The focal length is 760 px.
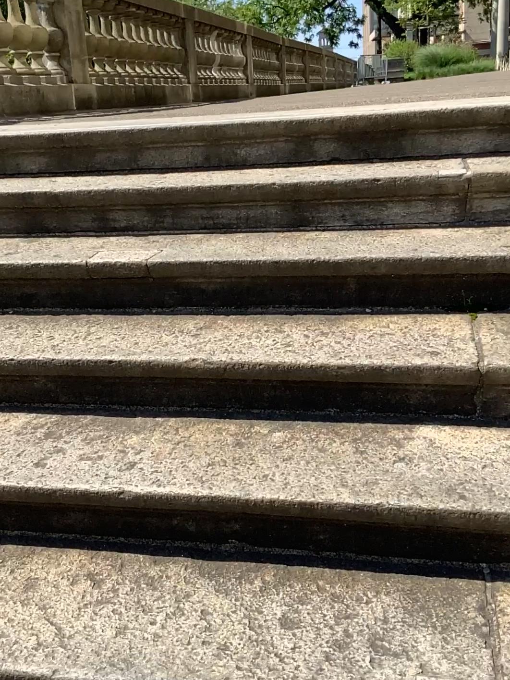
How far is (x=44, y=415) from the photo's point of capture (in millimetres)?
1772

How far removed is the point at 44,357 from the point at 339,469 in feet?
2.44

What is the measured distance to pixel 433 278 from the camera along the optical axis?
1.89 metres

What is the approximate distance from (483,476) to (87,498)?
745 millimetres

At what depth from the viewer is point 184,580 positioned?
4.56 feet

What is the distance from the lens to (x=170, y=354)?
1708 millimetres

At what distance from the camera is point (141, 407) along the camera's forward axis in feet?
5.83

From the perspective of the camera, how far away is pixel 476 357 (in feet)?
5.15

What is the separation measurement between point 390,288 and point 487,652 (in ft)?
3.12

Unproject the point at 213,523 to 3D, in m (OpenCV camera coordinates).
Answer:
(-0.08, 0.35, 1.45)

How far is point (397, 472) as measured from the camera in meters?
1.42

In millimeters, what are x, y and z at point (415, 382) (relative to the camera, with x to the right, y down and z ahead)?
(337, 90, 1610)

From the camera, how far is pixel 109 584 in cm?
139

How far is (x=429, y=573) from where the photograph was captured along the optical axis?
137 cm

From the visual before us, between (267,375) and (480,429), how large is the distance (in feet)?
1.48

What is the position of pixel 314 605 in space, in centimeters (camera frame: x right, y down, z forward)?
(10, 45, 130)
